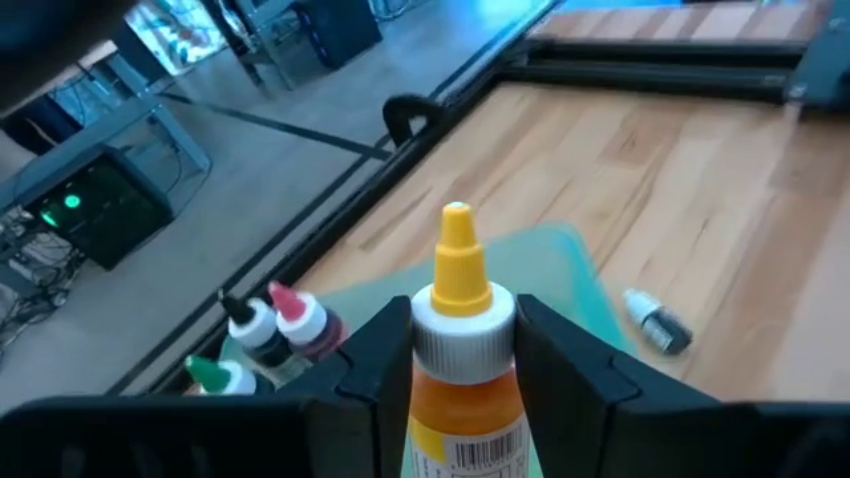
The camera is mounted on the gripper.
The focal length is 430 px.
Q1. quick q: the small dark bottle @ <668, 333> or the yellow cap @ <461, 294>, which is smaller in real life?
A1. the yellow cap

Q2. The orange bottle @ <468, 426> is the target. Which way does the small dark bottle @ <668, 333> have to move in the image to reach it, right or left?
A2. left

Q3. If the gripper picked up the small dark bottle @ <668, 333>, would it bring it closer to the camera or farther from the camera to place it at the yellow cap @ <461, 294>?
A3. closer

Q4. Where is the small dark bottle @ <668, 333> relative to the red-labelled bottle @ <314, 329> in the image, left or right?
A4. right

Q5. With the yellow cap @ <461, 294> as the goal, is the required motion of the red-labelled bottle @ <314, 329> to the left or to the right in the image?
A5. right

